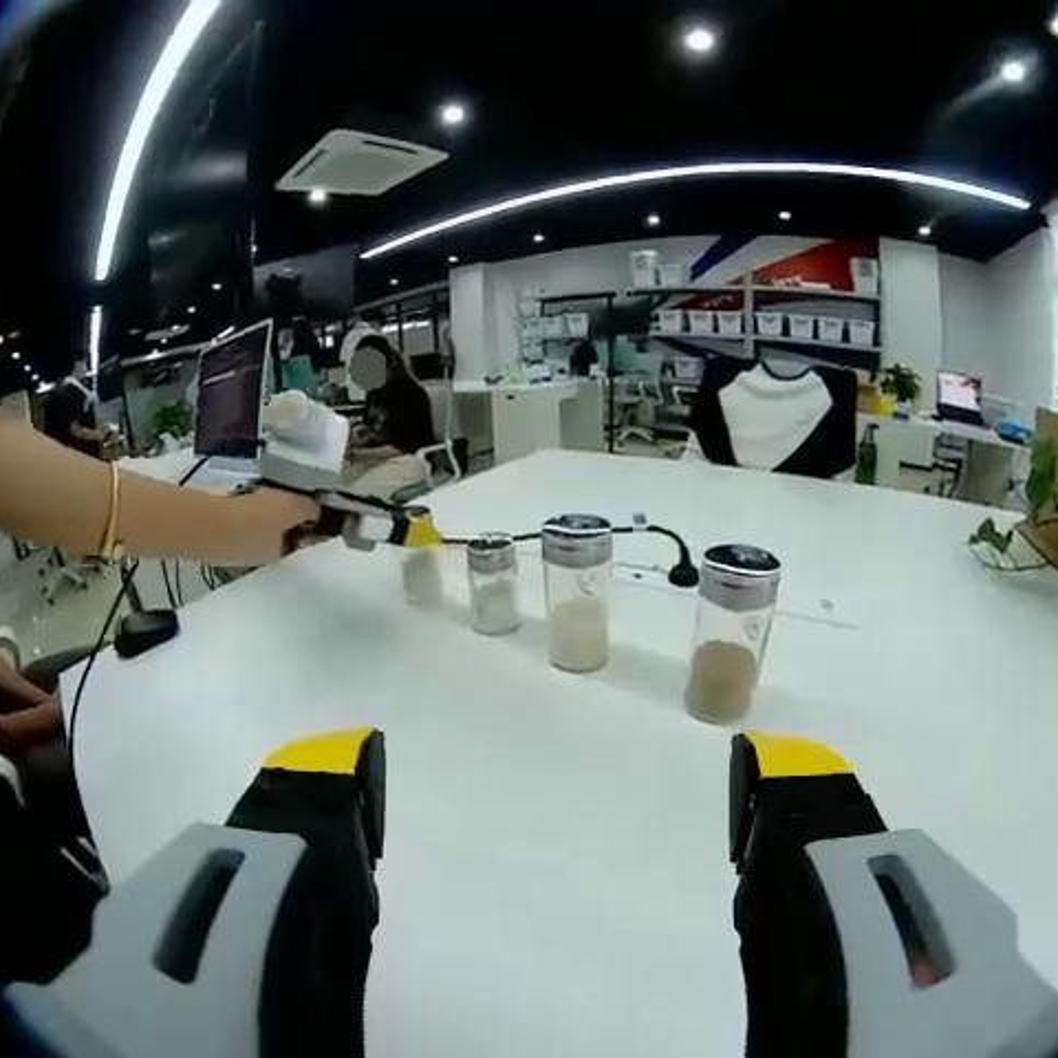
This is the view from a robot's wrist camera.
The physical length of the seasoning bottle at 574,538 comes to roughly 13.0 cm.
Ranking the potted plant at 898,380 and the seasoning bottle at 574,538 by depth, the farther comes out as the potted plant.
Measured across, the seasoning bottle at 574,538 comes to 5.0 cm.
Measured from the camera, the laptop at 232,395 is 64.4 cm away.
